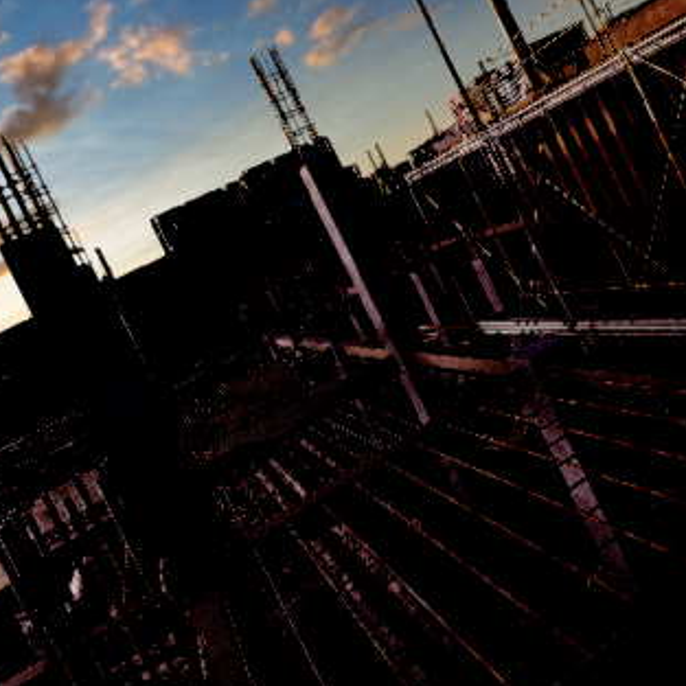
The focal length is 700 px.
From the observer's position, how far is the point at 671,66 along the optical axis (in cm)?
1013

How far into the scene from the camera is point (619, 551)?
31.6 ft

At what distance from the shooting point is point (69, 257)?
7.57 m

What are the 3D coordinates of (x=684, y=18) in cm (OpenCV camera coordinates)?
(396, -379, 756)

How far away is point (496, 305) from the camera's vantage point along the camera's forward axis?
20.4 m

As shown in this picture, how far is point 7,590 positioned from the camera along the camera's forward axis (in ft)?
41.0

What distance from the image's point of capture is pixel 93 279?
40.6ft

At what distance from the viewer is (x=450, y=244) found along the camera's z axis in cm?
3069

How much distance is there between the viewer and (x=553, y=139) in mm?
13516

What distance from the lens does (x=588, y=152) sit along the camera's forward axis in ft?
41.7
